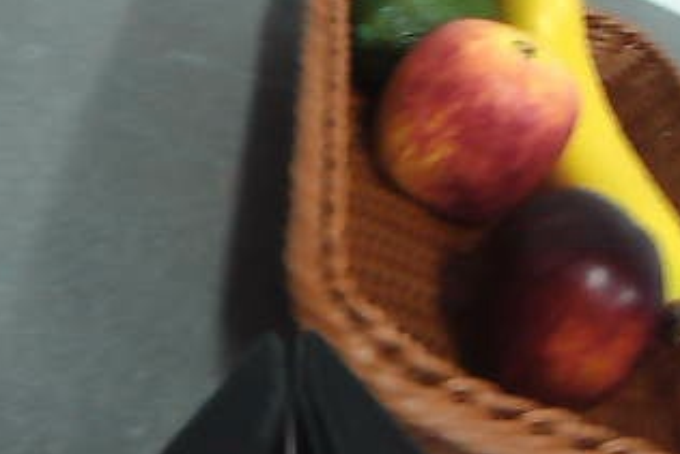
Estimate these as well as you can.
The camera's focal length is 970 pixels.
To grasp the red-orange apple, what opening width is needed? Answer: around 67 mm
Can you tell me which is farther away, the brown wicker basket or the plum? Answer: the brown wicker basket
